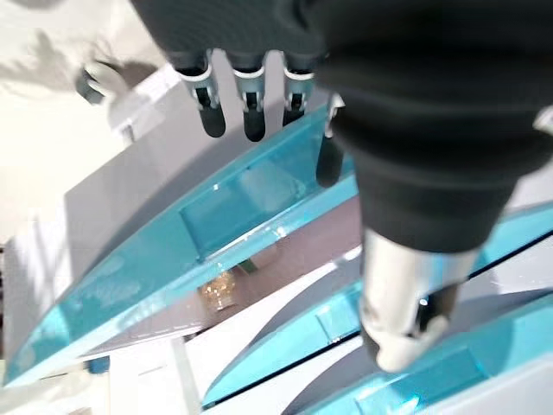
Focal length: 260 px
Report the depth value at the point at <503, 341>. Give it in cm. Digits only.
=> 18.2
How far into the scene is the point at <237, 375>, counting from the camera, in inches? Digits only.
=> 9.5
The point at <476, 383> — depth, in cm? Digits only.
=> 18.0
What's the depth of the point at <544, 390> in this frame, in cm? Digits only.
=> 17.4
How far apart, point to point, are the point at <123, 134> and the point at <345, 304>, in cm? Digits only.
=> 44.7
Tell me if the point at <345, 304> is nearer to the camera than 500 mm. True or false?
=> True
